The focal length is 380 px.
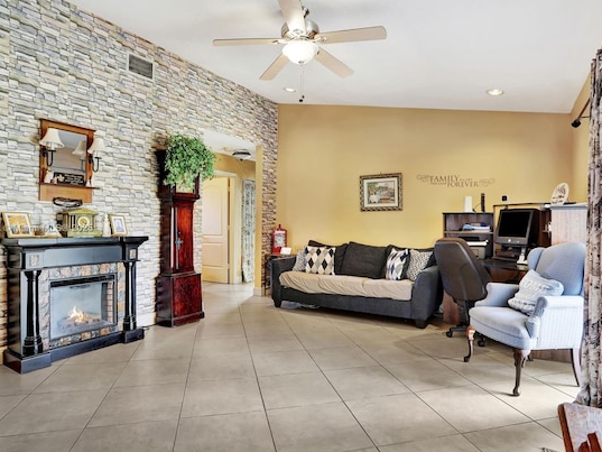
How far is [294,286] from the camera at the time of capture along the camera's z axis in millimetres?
5438

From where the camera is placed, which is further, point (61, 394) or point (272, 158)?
point (272, 158)

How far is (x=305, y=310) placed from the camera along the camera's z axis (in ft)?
17.9

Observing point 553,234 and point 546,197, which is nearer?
point 553,234

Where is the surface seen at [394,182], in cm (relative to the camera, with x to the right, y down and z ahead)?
(141, -66, 570)

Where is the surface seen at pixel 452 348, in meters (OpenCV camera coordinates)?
(1.48, 1.19, 3.66)

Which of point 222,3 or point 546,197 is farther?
point 546,197

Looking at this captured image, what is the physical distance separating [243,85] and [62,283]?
11.9 ft

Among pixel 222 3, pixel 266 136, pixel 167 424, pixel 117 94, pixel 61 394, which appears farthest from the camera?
pixel 266 136

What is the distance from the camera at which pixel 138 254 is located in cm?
434

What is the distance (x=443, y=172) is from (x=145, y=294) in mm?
4289

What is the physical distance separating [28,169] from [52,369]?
1718mm

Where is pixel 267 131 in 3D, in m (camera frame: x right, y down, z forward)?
(-0.55, -1.56, 6.31)

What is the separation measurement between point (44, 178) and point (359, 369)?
324 centimetres

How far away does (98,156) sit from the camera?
3.91m

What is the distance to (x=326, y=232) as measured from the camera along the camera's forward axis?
623cm

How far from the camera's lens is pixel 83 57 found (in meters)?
3.79

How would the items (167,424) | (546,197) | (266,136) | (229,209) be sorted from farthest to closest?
1. (229,209)
2. (266,136)
3. (546,197)
4. (167,424)

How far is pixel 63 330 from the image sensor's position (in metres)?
3.45

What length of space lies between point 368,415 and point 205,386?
120 cm

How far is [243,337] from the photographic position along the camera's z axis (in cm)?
405

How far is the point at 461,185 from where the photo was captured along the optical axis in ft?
17.5

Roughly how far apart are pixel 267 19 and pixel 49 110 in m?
2.16
